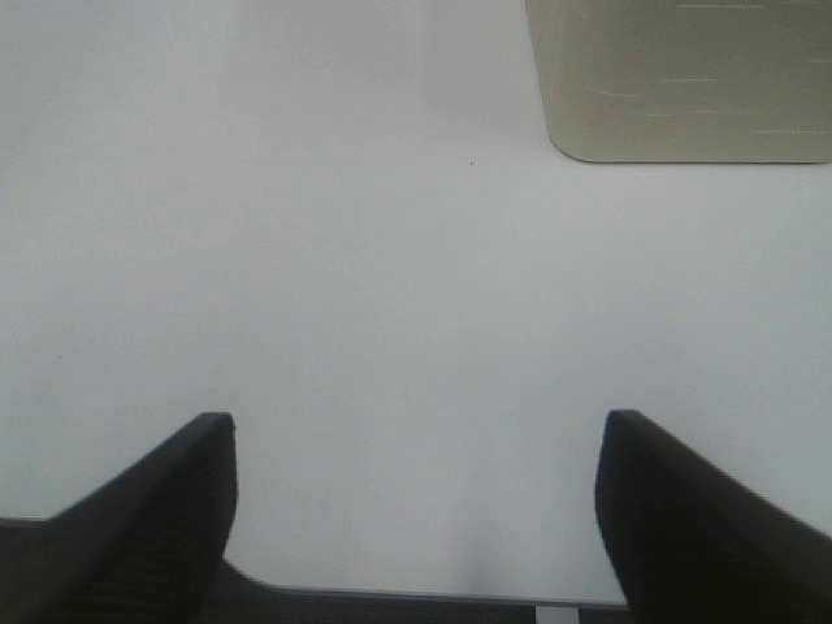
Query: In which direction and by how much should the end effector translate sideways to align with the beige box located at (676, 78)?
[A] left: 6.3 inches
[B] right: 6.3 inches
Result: B
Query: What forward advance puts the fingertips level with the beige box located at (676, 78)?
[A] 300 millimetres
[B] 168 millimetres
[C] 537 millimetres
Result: A
